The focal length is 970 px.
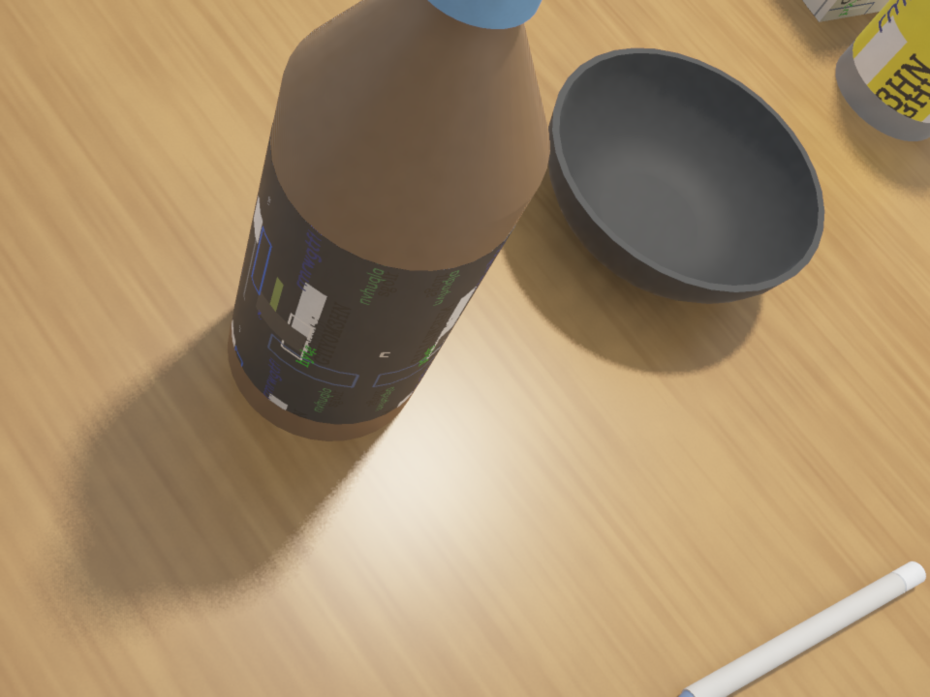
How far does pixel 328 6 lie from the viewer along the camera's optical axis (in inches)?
17.05

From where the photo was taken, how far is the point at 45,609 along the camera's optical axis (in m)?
0.283

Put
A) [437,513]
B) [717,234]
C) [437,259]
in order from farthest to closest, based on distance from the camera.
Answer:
[717,234] → [437,513] → [437,259]

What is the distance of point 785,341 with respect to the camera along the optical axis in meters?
0.422

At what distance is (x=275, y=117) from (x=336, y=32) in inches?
1.11

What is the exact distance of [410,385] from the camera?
0.318 metres

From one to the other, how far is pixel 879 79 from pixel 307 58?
0.375 m

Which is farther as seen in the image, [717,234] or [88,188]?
[717,234]

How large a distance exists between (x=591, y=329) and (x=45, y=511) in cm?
21.2

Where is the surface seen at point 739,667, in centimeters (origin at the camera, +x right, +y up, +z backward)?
(9.5, -11.0, -33.3)

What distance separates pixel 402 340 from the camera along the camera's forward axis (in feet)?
0.905

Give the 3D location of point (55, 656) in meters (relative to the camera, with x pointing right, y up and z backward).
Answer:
(-0.118, -0.089, -0.278)

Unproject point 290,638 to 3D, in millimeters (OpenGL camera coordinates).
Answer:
(-54, -90, -300)

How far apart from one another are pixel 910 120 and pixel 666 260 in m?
0.188

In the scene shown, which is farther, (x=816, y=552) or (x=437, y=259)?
(x=816, y=552)

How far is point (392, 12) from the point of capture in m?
0.209

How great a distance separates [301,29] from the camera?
42.1cm

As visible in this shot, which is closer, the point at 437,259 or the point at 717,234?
the point at 437,259

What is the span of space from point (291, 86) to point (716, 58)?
13.12 inches

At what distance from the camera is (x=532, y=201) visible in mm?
415

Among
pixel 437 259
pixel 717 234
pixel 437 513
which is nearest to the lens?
pixel 437 259

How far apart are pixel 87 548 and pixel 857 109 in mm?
434

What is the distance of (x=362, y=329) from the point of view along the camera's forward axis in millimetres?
267
